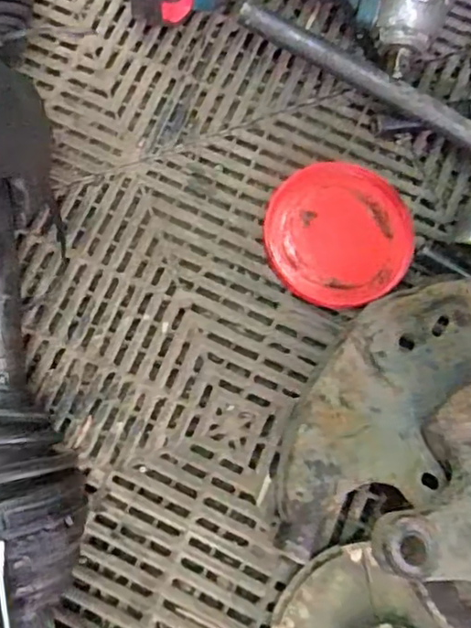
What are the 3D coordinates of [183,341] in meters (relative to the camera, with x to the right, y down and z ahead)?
(-0.038, 0.017, 0.446)

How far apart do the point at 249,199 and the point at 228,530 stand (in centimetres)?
22.4

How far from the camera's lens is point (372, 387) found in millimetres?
359

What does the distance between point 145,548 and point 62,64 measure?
1.156ft

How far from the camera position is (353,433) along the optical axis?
0.349m

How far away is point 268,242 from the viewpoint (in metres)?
0.451

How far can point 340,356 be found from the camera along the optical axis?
0.361 m

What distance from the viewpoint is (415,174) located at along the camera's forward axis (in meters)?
0.471

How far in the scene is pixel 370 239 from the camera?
0.457m

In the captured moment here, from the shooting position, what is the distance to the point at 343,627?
1.372 ft

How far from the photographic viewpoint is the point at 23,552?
33.9 centimetres

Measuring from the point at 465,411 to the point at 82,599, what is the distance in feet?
0.860

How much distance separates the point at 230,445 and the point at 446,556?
159mm

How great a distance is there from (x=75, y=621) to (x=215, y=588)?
89 mm

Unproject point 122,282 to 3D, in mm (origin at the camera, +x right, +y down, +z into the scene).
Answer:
(-82, -25, 446)

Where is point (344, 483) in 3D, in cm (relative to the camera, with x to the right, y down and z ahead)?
(5.3, 8.3, 34.3)

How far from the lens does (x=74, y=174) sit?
453 millimetres

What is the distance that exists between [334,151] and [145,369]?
0.214 m
